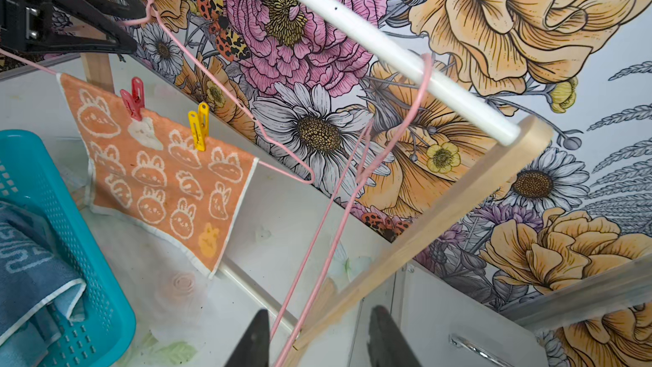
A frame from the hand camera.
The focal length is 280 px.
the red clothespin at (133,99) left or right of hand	left
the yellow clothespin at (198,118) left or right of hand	left
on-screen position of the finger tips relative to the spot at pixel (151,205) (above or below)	below
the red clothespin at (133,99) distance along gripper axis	26.3 centimetres
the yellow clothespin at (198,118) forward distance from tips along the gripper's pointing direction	25.8 centimetres
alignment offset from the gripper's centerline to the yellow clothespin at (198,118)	15.0 centimetres left, 2.4 centimetres down
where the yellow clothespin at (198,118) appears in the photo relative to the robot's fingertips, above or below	above
